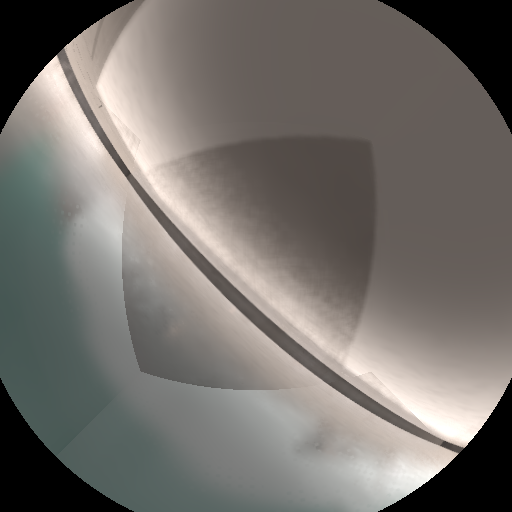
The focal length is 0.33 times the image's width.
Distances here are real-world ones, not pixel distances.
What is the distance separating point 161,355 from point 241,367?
0.12 m

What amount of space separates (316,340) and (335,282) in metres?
0.35

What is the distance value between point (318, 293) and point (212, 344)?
0.12 m

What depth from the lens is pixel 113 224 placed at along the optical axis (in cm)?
15.7

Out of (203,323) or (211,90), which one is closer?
(211,90)

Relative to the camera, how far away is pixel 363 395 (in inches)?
38.32

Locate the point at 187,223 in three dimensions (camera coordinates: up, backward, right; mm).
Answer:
(111, -546, -234)

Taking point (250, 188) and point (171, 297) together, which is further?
point (171, 297)

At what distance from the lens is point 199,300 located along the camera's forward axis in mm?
308

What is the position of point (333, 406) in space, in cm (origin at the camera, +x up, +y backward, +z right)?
(-36.8, -27.1, 18.9)

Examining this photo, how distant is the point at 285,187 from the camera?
85 millimetres

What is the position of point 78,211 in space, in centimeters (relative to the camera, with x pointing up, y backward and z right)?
(3.6, -8.1, -14.5)

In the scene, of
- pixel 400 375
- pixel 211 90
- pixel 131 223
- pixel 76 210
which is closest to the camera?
pixel 211 90

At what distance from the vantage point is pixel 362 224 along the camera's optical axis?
6.3 centimetres

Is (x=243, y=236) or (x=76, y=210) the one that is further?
(x=243, y=236)

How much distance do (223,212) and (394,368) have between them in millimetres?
297

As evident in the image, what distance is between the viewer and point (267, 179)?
0.09 m

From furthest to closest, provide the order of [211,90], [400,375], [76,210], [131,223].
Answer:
[131,223], [400,375], [76,210], [211,90]

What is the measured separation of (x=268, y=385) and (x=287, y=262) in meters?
0.15

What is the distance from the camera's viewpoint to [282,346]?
1.23 m

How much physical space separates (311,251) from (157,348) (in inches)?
4.49

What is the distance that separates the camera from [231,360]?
155mm

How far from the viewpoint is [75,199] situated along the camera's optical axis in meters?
0.08
